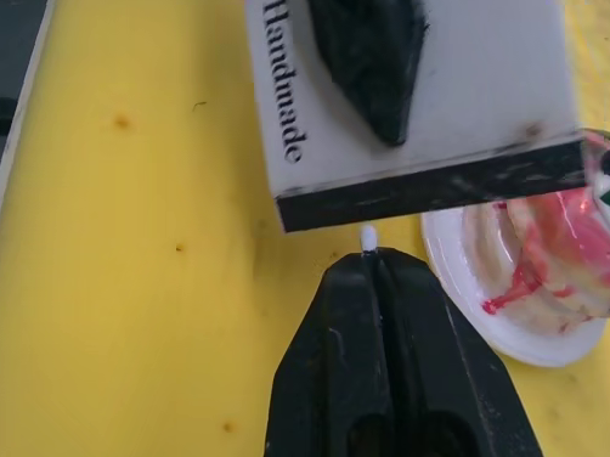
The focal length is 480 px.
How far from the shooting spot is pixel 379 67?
113 mm

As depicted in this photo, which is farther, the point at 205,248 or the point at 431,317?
the point at 205,248

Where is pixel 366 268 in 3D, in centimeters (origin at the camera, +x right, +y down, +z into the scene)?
(1.1, 0.7, 8.7)

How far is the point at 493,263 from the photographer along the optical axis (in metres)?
0.210

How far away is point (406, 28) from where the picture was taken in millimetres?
109

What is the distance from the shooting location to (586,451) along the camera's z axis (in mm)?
222

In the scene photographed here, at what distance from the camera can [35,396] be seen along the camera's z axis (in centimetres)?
15.0

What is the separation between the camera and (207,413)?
0.165 meters

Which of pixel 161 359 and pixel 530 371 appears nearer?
pixel 161 359

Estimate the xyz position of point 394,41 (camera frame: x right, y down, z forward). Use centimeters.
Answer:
(2.1, -4.4, 11.0)

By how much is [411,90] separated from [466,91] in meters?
0.013

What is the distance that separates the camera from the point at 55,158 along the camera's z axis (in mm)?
179

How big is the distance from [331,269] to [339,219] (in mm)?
50

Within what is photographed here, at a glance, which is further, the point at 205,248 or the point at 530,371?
the point at 530,371

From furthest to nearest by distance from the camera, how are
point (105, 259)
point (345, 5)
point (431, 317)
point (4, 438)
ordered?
point (105, 259) > point (4, 438) > point (345, 5) > point (431, 317)

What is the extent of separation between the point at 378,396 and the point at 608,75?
41.6 cm

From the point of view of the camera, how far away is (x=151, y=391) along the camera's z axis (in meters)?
0.162

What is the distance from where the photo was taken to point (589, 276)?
0.587ft

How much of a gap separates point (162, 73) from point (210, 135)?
0.036 m

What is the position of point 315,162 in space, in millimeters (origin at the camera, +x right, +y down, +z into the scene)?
(3, -19, 134)

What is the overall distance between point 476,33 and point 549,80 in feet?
0.065

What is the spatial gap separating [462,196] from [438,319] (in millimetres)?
52

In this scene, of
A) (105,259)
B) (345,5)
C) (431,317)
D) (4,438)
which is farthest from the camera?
(105,259)
